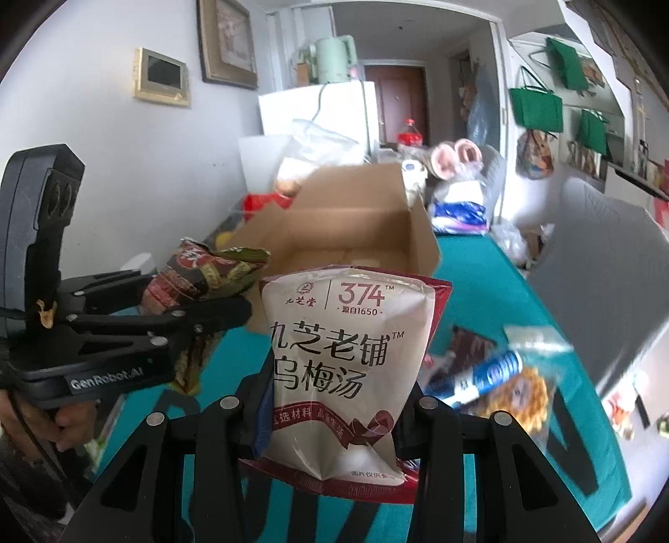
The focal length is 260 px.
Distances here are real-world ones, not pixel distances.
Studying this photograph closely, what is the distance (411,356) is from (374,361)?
1.3 cm

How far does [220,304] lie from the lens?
0.130 meters

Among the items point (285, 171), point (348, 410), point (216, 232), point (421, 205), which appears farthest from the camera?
point (216, 232)

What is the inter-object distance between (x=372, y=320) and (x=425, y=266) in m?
0.204

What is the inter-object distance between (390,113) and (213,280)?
407.1 centimetres

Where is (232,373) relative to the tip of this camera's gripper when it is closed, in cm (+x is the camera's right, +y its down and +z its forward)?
(-12.3, 7.5, 16.8)

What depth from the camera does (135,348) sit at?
7.4cm

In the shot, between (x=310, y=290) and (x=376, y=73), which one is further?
(x=376, y=73)

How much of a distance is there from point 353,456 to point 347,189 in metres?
0.515

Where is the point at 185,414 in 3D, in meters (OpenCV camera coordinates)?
(-0.172, 0.154, 0.245)

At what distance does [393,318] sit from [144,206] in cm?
63.2

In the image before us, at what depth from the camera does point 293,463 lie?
0.079 meters

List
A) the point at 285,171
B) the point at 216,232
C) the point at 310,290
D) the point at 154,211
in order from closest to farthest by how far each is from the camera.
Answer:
the point at 310,290 → the point at 154,211 → the point at 285,171 → the point at 216,232

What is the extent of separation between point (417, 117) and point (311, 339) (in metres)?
4.147

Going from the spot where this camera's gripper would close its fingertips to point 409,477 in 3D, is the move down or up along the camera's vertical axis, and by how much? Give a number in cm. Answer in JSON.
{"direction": "down", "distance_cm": 3.5}

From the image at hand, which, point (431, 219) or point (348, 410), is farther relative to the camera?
point (431, 219)

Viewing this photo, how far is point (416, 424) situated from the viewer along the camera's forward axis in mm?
72

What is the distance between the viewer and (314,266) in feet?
1.543

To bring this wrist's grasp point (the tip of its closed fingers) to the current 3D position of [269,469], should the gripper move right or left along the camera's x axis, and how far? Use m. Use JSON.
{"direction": "left", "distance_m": 0.026}

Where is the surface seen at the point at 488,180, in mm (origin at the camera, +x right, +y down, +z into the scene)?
(400, -262, 517)

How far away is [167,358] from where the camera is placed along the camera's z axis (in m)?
0.084

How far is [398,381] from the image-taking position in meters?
0.081

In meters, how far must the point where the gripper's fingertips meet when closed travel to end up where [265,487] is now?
0.169

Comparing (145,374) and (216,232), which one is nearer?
(145,374)

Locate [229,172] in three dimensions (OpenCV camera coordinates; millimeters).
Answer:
(-381, -430, 866)

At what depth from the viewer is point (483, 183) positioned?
50.8 cm

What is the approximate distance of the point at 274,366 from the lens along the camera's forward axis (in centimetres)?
9.5
